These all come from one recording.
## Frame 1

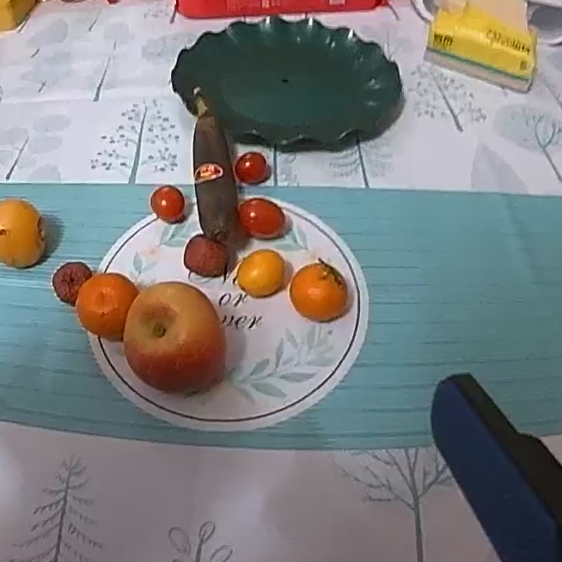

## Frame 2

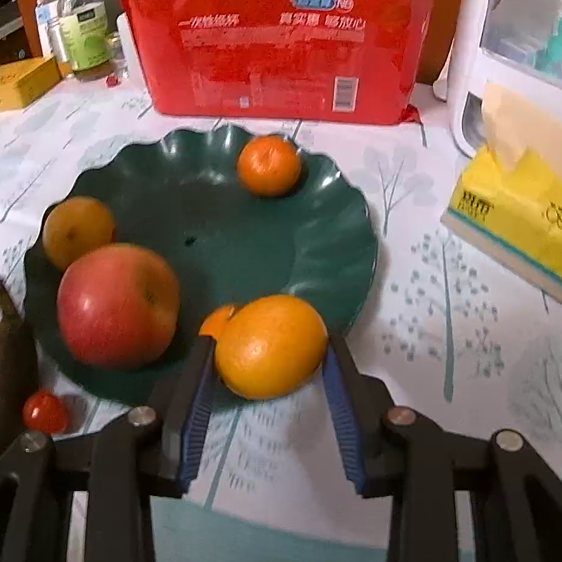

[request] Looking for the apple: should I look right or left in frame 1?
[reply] left
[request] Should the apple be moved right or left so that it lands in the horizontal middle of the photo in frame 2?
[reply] right
